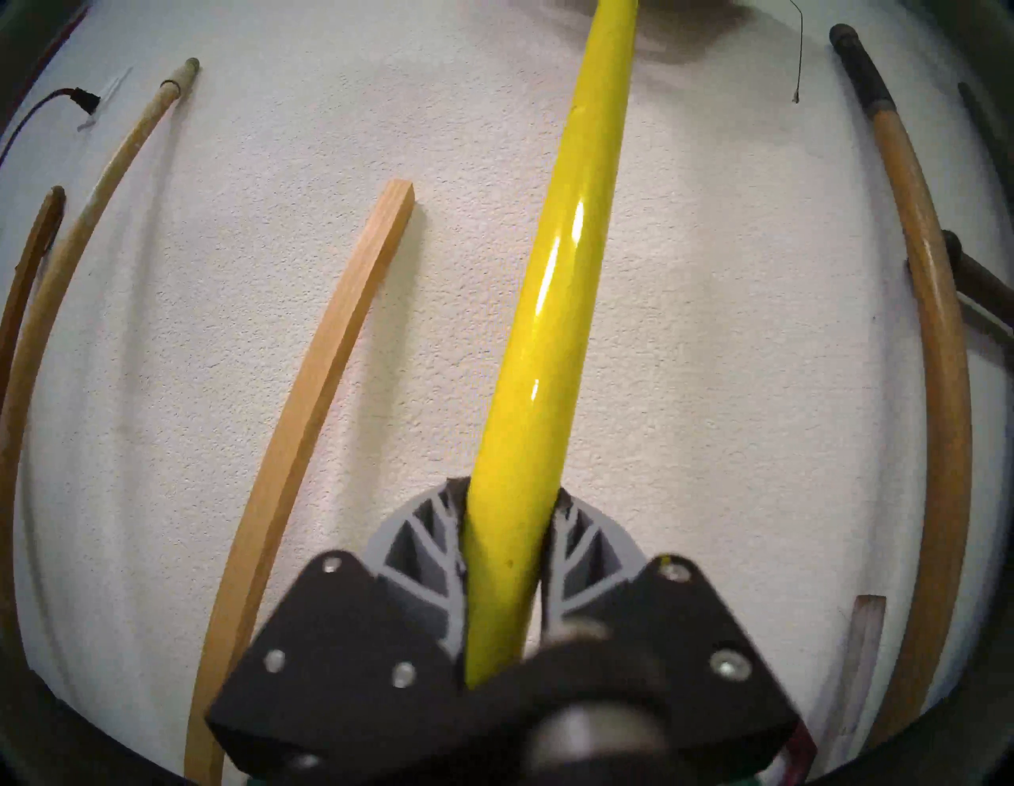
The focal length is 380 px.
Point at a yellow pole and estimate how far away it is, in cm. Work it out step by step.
Position in the image: (523, 451)
Opposite edges: (510, 333), (585, 350)
Size in pixels = sqrt((585 - 510)^2 + (350 - 333)^2) = 77 px
Physical size ≈ 2.3 cm
Distance = focal length * physical size / size in pixels = 380 * 2.3 / 77 = 11.4 cm
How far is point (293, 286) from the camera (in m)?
0.29
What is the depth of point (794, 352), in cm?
26.0
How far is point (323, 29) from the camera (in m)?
0.35
